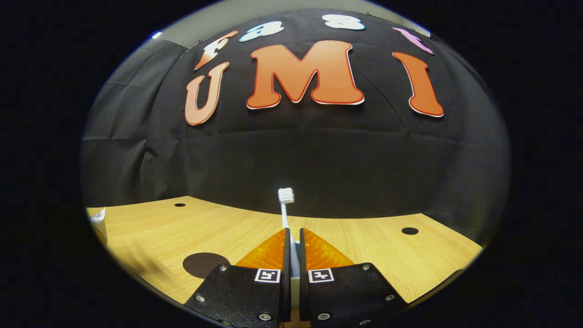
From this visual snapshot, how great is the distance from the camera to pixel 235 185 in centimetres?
47.4

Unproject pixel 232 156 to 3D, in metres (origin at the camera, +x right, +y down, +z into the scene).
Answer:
(-0.200, -0.042, 0.453)

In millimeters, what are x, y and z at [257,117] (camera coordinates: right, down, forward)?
(-105, -171, 400)

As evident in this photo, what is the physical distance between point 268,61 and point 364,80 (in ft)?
0.99

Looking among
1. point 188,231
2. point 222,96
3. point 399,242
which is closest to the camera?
point 399,242

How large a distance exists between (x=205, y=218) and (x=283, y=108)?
431mm

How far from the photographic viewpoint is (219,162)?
1.558 ft

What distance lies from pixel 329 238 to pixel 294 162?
23.9cm

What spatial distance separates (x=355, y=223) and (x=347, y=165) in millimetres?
184

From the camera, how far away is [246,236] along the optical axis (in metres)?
0.29

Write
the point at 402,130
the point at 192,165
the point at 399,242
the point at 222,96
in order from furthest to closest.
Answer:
the point at 192,165
the point at 222,96
the point at 402,130
the point at 399,242

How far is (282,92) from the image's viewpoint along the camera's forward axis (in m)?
0.36

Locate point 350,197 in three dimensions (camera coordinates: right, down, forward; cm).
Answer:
(16.0, 9.3, 38.0)

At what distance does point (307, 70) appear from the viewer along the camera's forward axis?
12.81 inches

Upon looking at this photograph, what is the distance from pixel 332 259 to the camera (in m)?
0.08

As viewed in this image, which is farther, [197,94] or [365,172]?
[197,94]

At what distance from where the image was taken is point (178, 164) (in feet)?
1.76

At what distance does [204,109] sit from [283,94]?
13.01 inches

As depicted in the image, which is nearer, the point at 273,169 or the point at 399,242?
the point at 399,242

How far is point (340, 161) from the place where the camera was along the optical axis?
14.42 inches

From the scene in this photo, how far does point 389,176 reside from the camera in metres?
0.34

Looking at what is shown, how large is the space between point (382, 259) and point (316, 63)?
55.1cm

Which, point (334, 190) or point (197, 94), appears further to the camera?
point (197, 94)
